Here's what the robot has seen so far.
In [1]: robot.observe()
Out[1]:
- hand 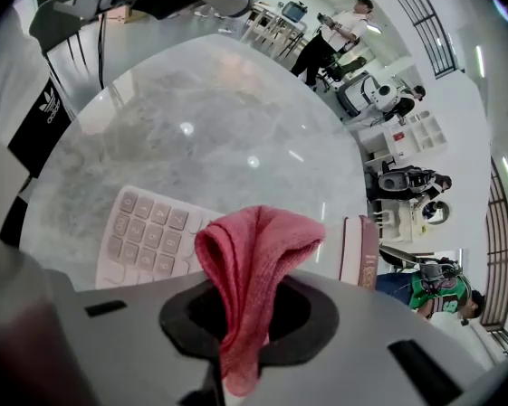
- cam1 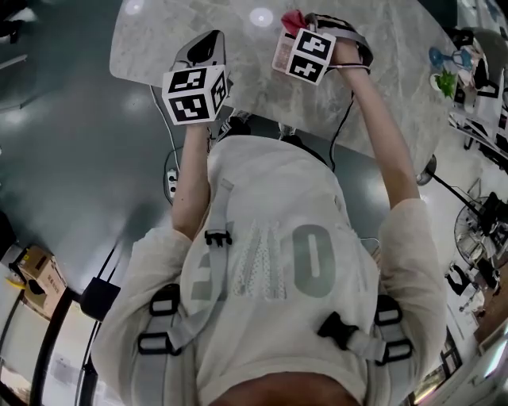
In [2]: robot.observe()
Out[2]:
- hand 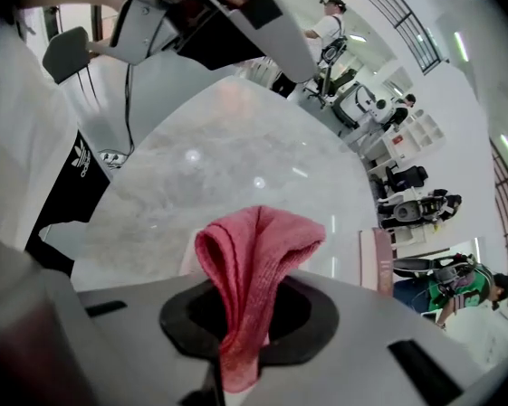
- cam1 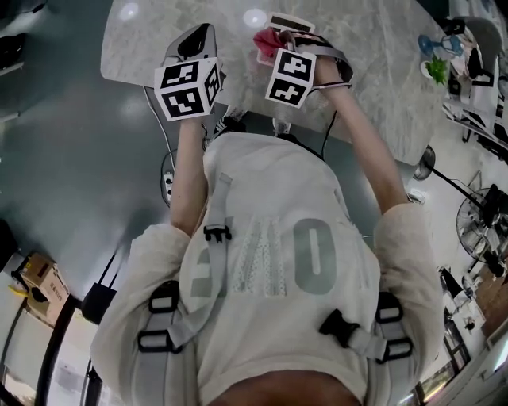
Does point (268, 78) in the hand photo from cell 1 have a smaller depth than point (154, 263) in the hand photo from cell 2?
No

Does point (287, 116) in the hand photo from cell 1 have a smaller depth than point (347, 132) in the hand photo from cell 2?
Yes

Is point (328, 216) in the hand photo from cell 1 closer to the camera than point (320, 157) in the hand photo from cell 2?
Yes

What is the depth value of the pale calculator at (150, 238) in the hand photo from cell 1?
Roughly 4.0 in

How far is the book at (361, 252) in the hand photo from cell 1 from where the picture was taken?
Roughly 9.0 in

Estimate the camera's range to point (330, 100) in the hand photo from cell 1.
Roughly 89.5 in

